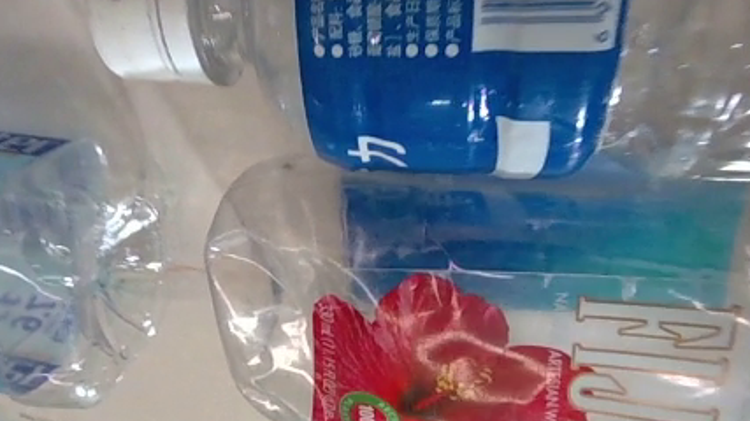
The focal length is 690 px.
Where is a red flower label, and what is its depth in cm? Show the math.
Location: (431, 372)
Edge pixels: (316, 349), (578, 373)
Apparent span = √((578 − 316)² + (373 − 349)²) = 263 px
True span ≈ 4.8 cm
Depth = focal length × true span ÷ apparent span = 690 × 4.8 ÷ 263 = 12.6 cm
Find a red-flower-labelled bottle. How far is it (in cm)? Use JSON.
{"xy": [610, 314], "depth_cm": 11.2}
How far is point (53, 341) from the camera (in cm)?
15.5
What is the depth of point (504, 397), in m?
0.127
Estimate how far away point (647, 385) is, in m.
0.116
